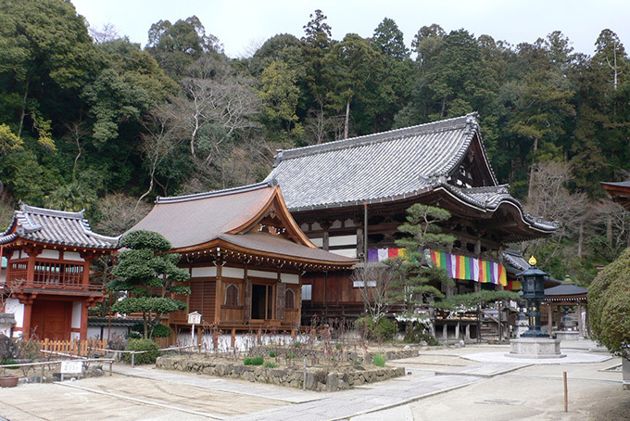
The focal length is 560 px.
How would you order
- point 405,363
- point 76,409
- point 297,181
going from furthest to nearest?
point 297,181 > point 405,363 > point 76,409

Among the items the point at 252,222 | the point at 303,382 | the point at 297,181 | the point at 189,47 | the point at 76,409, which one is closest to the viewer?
the point at 76,409

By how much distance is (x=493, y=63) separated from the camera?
60.1 m

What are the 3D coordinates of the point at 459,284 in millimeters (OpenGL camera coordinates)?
(7102, -3631, -27766)

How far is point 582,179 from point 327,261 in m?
31.6

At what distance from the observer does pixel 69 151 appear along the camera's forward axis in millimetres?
39438

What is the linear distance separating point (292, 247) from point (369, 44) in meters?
42.4

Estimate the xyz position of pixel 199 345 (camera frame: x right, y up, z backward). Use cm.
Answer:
(-350, -409, -1709)

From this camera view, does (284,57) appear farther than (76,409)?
Yes

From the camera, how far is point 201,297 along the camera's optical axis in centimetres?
1916

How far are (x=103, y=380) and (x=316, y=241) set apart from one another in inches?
568

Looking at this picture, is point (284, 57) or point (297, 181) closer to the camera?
point (297, 181)

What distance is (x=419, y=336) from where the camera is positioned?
2091cm

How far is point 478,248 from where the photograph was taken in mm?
26812

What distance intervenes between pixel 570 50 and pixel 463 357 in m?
52.1

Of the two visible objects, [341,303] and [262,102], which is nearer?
[341,303]

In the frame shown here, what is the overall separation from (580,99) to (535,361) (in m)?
40.8

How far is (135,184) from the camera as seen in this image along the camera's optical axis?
43.4 meters

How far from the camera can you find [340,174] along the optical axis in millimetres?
29344

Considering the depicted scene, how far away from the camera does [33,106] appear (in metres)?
38.2

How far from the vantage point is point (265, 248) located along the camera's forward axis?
19156 mm

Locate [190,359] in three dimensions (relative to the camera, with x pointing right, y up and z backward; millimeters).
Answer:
(-3243, -3869, -14656)

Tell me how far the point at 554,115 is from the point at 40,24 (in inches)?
1606
